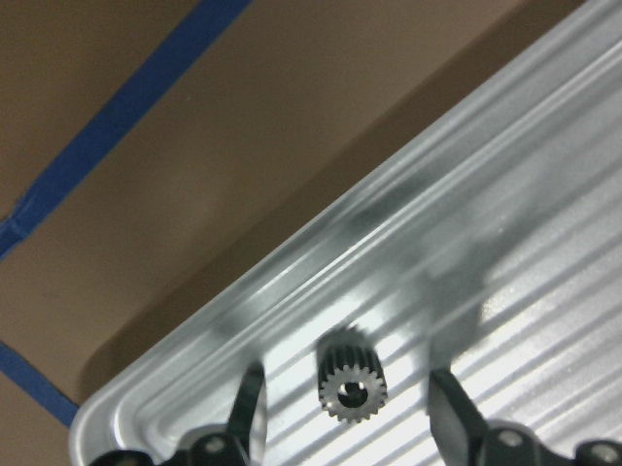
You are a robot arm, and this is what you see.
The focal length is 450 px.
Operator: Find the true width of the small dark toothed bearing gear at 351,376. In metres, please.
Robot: 0.021
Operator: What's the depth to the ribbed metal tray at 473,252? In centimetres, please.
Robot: 14.1
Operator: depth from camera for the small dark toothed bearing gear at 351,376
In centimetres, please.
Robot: 13.9
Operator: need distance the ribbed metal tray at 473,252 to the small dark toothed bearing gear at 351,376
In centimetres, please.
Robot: 5.4
